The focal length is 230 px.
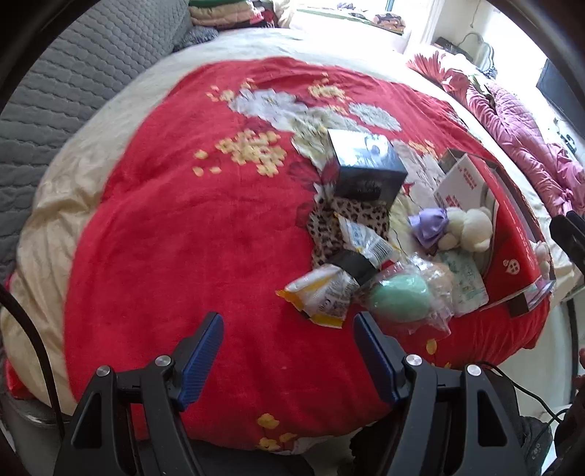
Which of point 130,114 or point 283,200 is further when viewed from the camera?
point 130,114

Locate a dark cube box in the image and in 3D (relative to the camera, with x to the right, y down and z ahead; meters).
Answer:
[366,170], at (0.071, -0.081, 0.193)

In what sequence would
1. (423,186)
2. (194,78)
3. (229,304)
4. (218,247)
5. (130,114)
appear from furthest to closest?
(194,78)
(130,114)
(423,186)
(218,247)
(229,304)

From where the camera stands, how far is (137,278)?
17.4 centimetres

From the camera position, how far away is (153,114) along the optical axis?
28.2cm

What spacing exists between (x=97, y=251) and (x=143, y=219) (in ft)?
0.21

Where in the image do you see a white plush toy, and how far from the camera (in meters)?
[470, 225], 0.175 meters

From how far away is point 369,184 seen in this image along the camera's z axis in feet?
0.68

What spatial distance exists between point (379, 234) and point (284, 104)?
12.37 inches

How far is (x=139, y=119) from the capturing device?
0.993 ft

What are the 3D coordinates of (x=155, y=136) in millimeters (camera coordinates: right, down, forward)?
(-205, -183, 262)

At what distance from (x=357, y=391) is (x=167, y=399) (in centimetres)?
16.5

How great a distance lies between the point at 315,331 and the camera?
177 millimetres

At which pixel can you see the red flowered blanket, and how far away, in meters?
[176,234], 0.195 meters

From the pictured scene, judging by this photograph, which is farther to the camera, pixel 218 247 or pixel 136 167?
pixel 136 167

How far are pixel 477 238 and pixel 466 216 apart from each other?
0.03 m

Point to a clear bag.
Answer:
[400, 302]

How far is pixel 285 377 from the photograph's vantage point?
159 mm

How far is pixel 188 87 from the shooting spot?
13.37 inches

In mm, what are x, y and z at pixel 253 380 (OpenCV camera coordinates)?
(-29, 96, 154)

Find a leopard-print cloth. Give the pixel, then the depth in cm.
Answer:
(327, 230), 21.2 cm

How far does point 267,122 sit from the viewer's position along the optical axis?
0.31 meters

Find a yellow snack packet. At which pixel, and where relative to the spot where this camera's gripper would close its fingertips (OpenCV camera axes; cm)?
(324, 297), offset (2.6, -0.4, 3.6)
